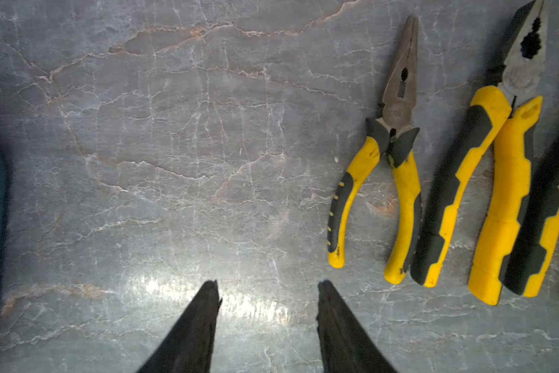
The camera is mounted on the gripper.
<question>What's the horizontal offset of the pliers at column 392, row 134 from the tool tip in this view, in meters? Roughly is fine. Leave out the unit. Positive means left.</question>
<answer>-0.08</answer>
<question>Please estimate how far the pliers at column 392, row 134 lies ahead of the gripper tips along its pointing axis. [meters] Roughly is fine. Leave out the unit.</question>
<answer>0.09</answer>
